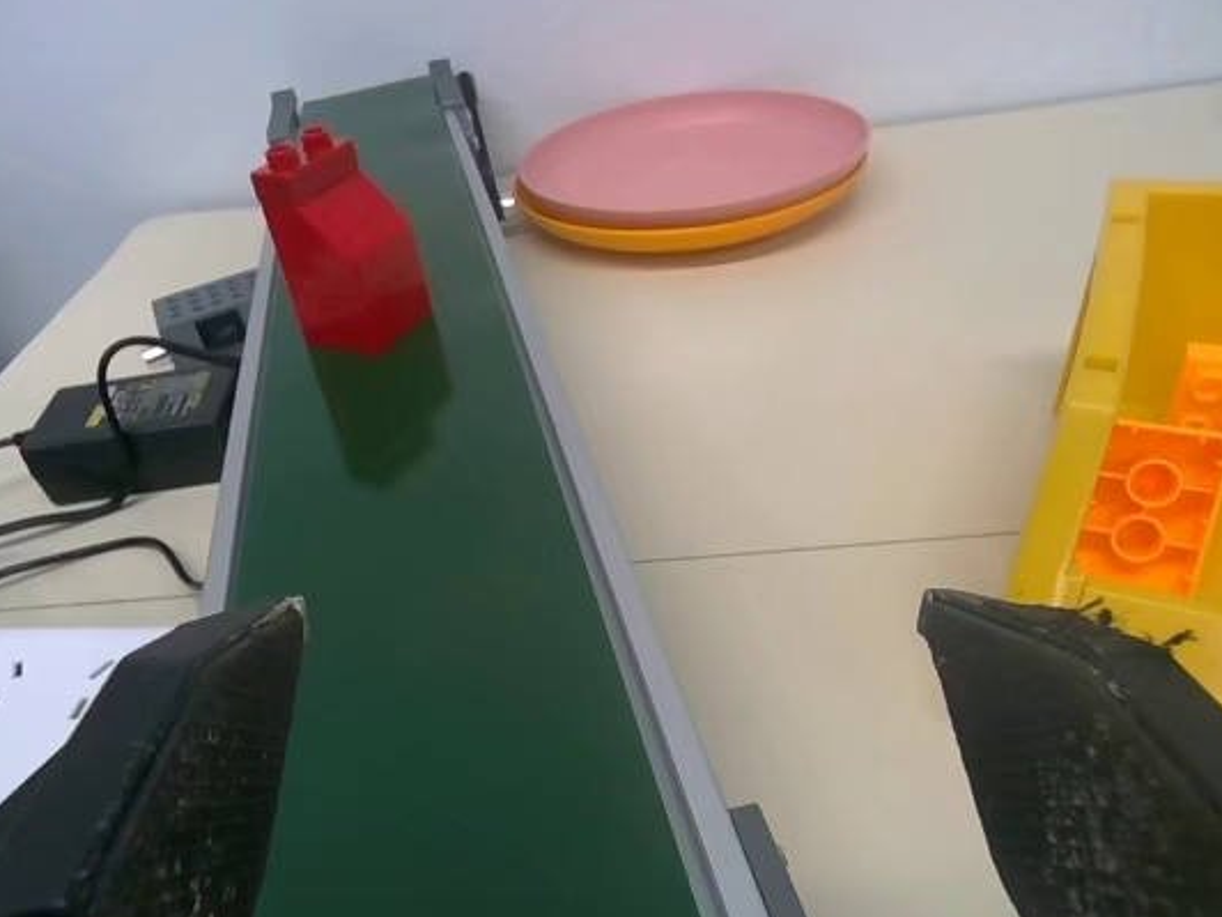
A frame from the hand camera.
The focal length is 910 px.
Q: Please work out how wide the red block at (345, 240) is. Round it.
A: 4 centimetres
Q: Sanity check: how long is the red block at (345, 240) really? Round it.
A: 7 centimetres
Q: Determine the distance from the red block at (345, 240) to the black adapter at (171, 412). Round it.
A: 13 centimetres
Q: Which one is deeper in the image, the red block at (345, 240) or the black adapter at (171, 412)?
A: The black adapter
